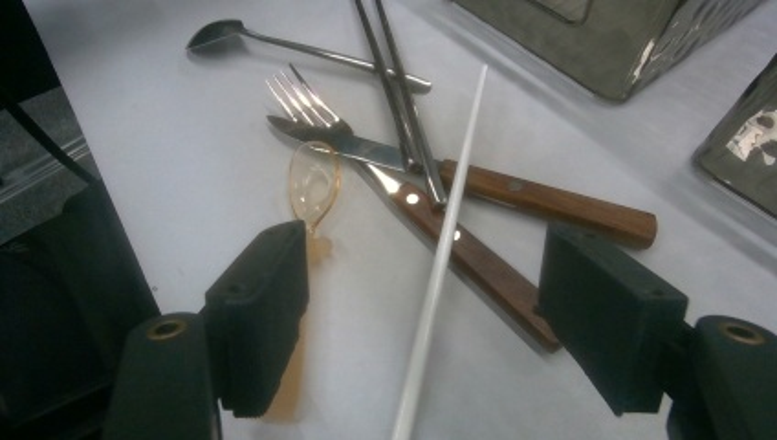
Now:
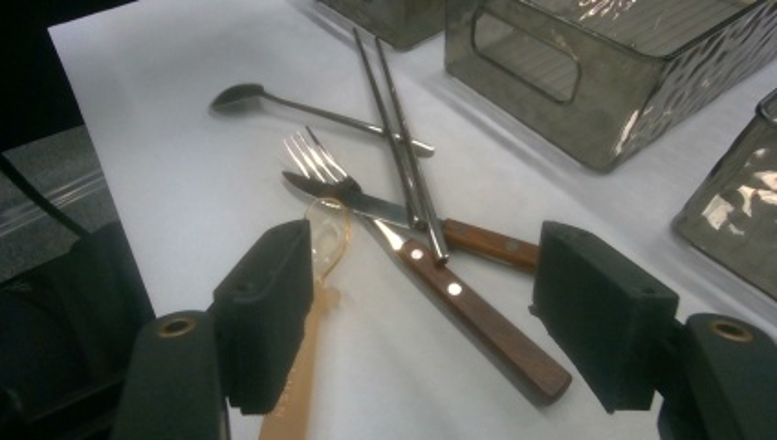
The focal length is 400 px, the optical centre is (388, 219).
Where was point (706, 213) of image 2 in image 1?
[732, 143]
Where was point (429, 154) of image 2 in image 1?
[426, 90]
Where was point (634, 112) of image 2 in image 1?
[656, 31]
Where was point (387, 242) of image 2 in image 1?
[381, 187]
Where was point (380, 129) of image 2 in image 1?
[371, 64]
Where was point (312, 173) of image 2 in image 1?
[299, 116]
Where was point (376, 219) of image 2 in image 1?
[368, 162]
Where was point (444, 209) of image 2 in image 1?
[441, 150]
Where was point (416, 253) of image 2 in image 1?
[412, 198]
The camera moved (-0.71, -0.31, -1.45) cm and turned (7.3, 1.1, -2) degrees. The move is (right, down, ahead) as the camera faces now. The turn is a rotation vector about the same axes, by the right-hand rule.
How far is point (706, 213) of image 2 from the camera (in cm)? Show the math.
Match in image 1: (732, 143)
Lens distortion: small
Corrected for the turn = (732, 143) rotated by (-7.3, -1.1, 2) degrees = (716, 207)
Disparity in x = 716 - 706 = 10 px
Pixels from centre = 716 - 388 = 328 px
Depth = (focal length * move right - pixels from centre * move ahead) / disparity = (400 * (-0.71) - 328 * (-1.45)) / 10 = (-284 - (-475.6)) / 10 = 191.6 / 10 = 19.2 cm
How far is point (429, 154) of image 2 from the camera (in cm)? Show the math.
Match in image 1: (426, 90)
Lens distortion: small
Corrected for the turn = (426, 90) rotated by (-7.3, -1.1, 2) degrees = (421, 146)
Disparity in x = 421 - 429 = -8 px, too small to triangulate
Depth ~ 25.8 cm
